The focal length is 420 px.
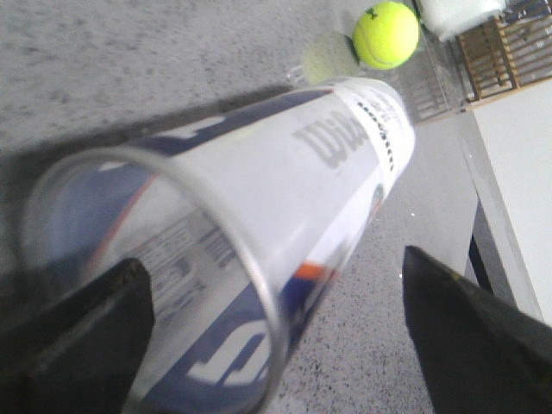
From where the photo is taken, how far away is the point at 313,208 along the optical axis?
11.3 cm

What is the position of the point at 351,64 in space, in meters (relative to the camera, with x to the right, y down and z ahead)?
(0.075, -0.124, 0.426)

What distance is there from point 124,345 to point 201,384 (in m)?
0.05

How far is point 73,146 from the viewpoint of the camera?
0.14m

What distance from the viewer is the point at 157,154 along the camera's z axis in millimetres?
94

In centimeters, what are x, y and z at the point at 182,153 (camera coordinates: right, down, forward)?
(-2.2, -0.8, 9.7)

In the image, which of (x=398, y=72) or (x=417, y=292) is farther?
(x=398, y=72)

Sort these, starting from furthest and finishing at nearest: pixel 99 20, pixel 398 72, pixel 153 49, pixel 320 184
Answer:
pixel 398 72 > pixel 153 49 > pixel 99 20 > pixel 320 184

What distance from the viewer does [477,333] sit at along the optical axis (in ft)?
0.26

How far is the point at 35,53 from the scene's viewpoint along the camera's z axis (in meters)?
0.14

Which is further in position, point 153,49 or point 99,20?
point 153,49

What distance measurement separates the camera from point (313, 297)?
10.8cm

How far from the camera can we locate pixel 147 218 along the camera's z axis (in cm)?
15.4

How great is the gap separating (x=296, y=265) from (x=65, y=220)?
75 mm

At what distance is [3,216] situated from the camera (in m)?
0.12

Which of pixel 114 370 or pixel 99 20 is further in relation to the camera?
pixel 99 20

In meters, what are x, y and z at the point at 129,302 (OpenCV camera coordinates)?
(-0.032, 0.025, 0.092)

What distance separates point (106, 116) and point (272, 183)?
81 millimetres

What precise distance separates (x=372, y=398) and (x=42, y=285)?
0.22m

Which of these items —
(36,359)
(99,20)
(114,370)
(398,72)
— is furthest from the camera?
(398,72)

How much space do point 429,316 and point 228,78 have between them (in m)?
0.17

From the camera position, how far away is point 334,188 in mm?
127

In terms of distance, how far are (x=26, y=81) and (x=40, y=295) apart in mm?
65
